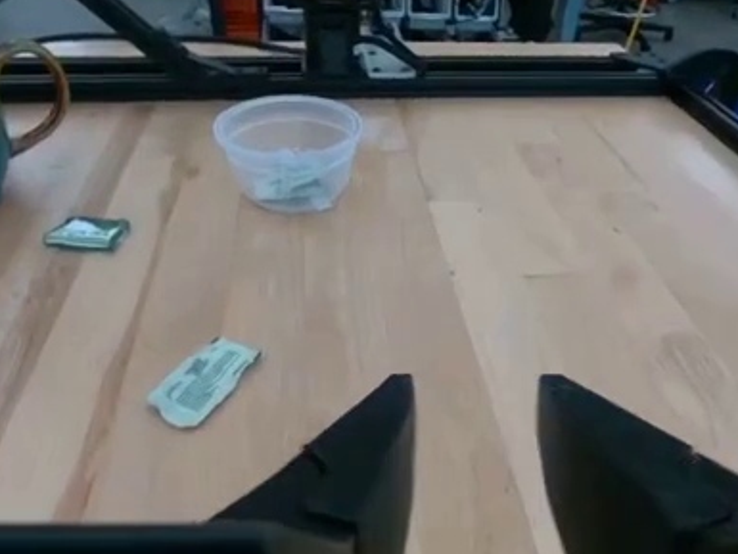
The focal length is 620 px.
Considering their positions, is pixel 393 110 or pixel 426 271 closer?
pixel 426 271

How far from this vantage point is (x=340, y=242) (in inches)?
16.62

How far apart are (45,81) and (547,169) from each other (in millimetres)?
459

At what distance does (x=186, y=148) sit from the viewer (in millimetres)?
530

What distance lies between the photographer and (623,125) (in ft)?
1.914

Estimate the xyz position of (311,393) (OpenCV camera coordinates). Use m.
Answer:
(-0.029, 0.059, 0.315)

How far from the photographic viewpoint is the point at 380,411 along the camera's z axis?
88mm

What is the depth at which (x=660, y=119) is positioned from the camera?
0.598 meters

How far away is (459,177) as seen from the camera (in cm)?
49.5

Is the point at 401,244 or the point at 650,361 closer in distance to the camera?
the point at 650,361

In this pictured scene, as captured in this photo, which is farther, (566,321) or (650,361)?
(566,321)

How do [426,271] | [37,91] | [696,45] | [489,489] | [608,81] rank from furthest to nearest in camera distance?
[696,45] > [608,81] > [37,91] > [426,271] > [489,489]

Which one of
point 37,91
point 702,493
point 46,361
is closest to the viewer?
point 702,493

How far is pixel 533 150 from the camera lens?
535 mm

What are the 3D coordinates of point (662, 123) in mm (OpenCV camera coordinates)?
(289, -151, 590)

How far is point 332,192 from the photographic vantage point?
1.472 feet

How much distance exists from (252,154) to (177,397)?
0.560 ft

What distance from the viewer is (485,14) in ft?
6.633

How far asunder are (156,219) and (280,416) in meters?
0.204

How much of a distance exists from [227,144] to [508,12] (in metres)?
2.165

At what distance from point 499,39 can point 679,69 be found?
147.8cm

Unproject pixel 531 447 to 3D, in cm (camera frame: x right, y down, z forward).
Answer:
(7.8, 8.1, 28.7)
